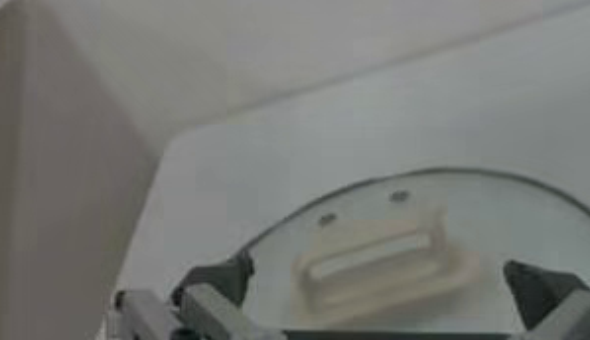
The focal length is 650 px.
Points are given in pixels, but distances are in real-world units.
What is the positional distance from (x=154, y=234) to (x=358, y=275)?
0.23 m

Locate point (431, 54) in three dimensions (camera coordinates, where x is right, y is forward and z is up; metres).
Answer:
(0.139, 0.643, 0.117)

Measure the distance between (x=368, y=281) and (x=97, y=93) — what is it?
42.2 cm

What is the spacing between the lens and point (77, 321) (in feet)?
2.76

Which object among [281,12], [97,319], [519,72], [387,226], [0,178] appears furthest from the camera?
[97,319]

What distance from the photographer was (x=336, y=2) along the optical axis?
626 millimetres

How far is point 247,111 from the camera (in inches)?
26.74

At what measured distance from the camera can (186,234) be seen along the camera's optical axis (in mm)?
534

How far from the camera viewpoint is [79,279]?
2.649 ft

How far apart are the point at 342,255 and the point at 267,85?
1.157ft

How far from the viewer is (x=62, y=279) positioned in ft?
2.65

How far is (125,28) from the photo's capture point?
0.64m

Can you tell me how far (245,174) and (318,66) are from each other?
0.507 ft

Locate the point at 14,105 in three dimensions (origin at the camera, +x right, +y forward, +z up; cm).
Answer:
(-28.5, 68.8, 6.7)

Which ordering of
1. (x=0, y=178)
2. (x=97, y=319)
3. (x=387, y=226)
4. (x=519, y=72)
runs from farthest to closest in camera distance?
(x=97, y=319)
(x=0, y=178)
(x=519, y=72)
(x=387, y=226)

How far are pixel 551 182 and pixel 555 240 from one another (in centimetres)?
5.8

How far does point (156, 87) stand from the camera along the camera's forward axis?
2.223 feet

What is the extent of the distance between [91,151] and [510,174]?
45.6cm

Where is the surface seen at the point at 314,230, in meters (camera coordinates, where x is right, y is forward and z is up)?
(0.015, 0.472, -0.042)

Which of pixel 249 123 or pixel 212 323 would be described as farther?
pixel 249 123

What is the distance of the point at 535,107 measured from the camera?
50.7 centimetres

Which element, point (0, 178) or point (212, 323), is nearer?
point (212, 323)

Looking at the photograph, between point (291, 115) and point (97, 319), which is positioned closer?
point (291, 115)
